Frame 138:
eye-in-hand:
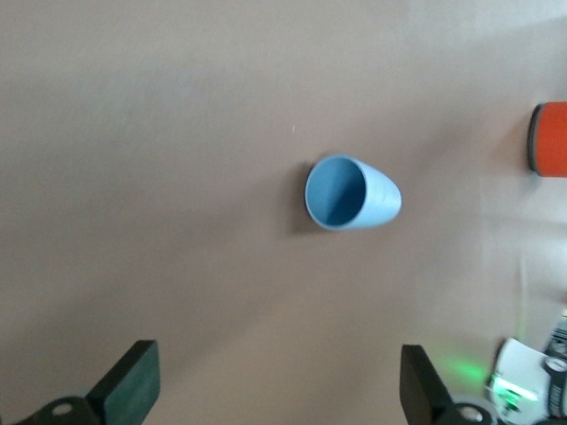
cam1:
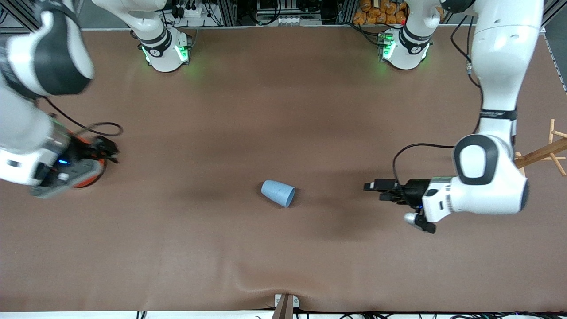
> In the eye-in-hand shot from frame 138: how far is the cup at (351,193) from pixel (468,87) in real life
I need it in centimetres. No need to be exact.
Looks like 37 cm.
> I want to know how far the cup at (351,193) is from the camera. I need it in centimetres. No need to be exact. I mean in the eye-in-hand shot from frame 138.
Around 47 cm.
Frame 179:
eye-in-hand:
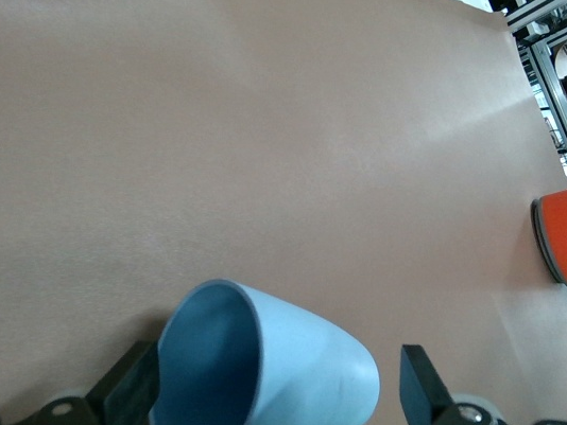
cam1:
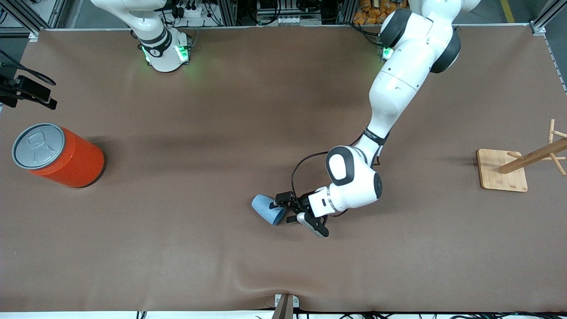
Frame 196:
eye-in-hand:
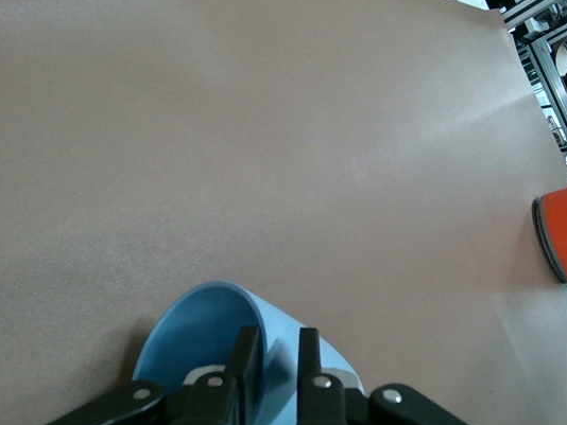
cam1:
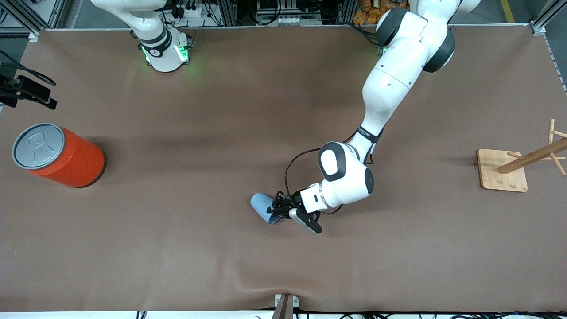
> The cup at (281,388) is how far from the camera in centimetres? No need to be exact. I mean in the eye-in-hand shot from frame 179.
About 14 cm.
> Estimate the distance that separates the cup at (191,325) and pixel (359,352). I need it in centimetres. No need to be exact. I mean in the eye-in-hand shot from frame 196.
About 15 cm.
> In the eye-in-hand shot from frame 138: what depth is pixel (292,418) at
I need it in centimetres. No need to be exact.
47 cm from the camera.
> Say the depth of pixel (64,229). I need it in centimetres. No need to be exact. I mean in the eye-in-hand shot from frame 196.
Close to 20 cm.
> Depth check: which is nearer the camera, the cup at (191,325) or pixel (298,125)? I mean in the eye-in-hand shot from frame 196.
Closer: the cup at (191,325)
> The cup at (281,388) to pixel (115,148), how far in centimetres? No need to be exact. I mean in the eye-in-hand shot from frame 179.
Close to 15 cm.
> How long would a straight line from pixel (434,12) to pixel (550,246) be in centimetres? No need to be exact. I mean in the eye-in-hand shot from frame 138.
About 84 cm apart.
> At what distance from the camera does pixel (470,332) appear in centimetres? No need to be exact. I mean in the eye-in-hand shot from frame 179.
It's roughly 43 cm from the lens.
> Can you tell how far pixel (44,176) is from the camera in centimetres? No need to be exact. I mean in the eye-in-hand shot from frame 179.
20 cm.
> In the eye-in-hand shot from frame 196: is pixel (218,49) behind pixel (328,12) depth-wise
no
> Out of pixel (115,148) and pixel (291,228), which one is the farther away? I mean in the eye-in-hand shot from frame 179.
That's pixel (291,228).
